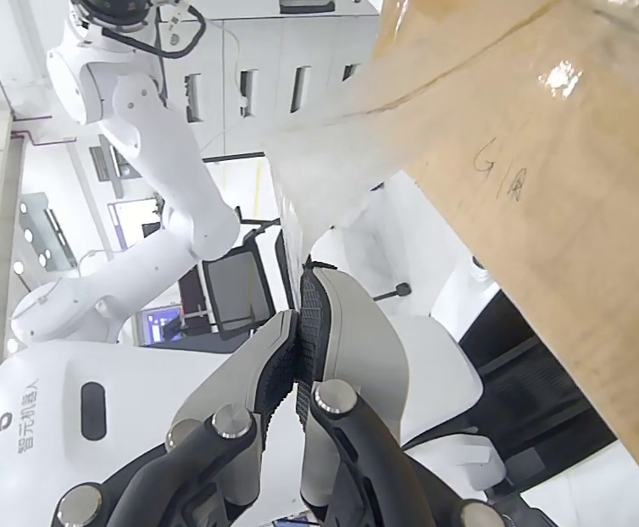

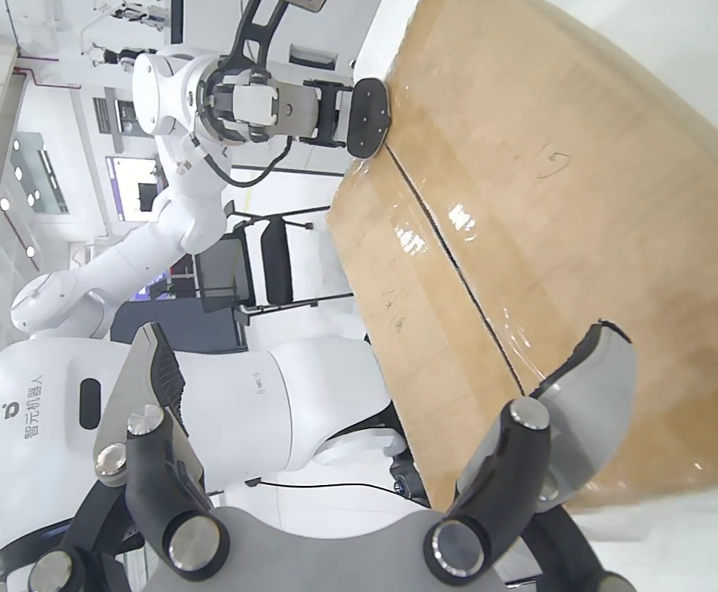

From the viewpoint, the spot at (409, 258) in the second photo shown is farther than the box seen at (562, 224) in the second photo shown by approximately 10cm.
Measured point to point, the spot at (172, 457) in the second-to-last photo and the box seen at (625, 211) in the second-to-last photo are 18cm apart.
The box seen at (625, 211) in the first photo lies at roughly 16cm from the camera.
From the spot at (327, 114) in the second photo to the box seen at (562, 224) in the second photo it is 22cm.
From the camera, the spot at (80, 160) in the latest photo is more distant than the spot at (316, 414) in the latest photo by 412cm.
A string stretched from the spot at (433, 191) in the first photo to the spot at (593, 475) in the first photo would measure 65cm.
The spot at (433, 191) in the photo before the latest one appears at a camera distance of 27cm.
